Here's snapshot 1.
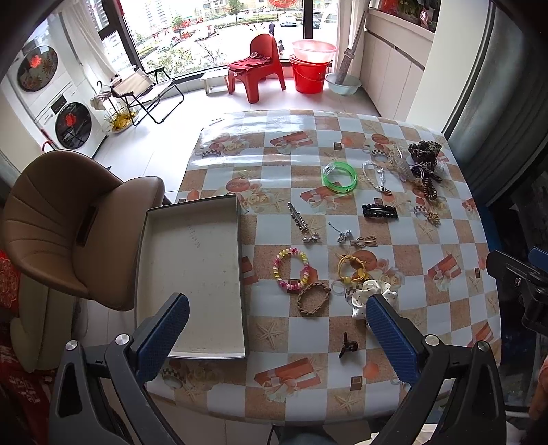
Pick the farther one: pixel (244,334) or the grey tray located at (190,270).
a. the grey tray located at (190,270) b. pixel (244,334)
a
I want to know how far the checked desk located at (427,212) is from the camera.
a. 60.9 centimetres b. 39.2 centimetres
b
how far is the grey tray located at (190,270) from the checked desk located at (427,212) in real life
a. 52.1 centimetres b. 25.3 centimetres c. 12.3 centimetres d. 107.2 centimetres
a
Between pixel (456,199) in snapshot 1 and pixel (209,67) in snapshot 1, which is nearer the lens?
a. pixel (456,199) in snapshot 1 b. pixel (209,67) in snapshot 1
a
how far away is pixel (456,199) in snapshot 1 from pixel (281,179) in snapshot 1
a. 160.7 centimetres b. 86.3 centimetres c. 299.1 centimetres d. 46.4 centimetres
d
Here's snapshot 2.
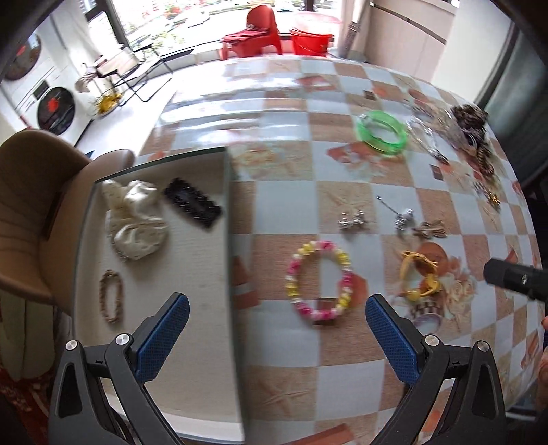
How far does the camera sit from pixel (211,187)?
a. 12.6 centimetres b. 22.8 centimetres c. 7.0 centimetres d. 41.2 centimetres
b
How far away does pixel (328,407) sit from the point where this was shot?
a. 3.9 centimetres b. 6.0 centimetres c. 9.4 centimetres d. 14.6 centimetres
d
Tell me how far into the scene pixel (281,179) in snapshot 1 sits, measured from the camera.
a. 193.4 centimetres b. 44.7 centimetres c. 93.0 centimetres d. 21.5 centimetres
b
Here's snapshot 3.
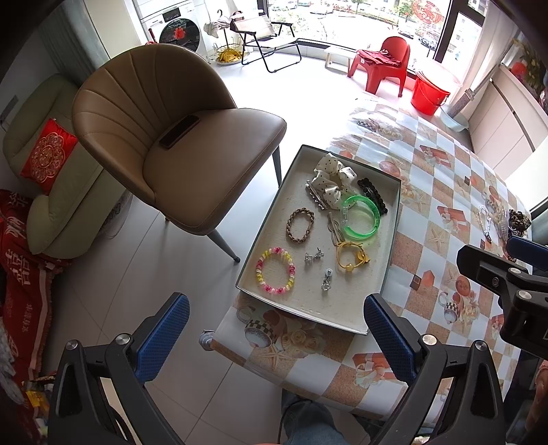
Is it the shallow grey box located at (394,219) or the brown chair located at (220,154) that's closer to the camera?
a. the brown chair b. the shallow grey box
b
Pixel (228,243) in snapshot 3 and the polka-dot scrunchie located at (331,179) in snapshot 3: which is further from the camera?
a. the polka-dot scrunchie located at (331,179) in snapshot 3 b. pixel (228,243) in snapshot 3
b
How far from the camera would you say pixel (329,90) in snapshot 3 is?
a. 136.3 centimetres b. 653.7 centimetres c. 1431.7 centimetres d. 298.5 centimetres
a
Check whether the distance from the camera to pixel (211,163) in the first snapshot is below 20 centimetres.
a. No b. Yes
a
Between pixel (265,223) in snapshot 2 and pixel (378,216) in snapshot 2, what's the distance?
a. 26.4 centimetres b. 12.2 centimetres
b
